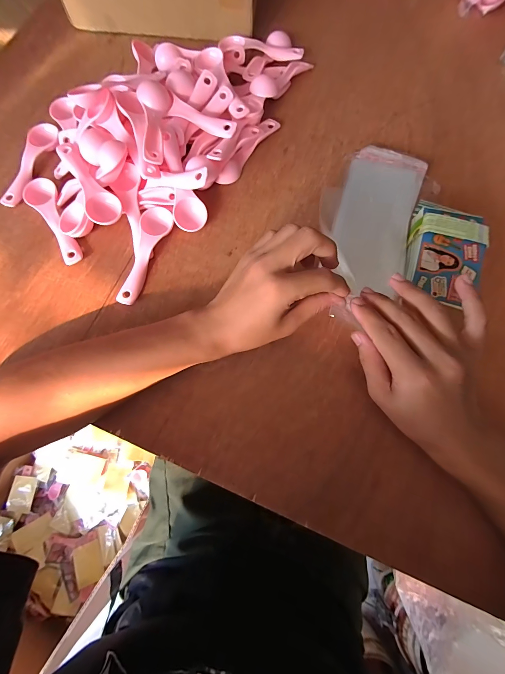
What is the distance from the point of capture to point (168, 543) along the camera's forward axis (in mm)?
418

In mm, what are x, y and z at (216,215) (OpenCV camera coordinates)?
(-42, -141, 339)

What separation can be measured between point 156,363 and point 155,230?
154 mm

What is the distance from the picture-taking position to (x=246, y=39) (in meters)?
0.404

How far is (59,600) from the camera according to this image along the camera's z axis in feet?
2.605

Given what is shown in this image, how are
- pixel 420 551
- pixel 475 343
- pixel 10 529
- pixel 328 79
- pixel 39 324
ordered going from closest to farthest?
pixel 475 343
pixel 420 551
pixel 39 324
pixel 328 79
pixel 10 529

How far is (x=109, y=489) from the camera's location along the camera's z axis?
2.621 feet

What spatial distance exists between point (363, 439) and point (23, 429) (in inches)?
11.39

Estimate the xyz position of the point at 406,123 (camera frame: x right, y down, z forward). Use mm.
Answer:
(202, -279, 377)

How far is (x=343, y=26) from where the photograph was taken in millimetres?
431

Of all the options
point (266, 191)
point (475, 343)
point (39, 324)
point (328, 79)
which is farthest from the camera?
point (328, 79)

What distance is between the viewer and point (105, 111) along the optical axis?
12.74 inches

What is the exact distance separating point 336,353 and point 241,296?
0.399ft

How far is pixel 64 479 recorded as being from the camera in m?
0.848

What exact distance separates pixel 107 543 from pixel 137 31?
1.141 meters

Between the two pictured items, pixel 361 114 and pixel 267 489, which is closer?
pixel 267 489

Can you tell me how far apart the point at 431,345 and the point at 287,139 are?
1.024ft

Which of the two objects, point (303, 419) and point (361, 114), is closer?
point (303, 419)

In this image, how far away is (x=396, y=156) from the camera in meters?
0.351

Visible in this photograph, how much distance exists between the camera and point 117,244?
33.4cm

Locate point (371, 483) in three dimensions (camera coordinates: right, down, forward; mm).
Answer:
(109, 134, 265)

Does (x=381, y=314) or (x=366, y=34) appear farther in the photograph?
(x=366, y=34)

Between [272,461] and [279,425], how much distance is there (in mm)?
33
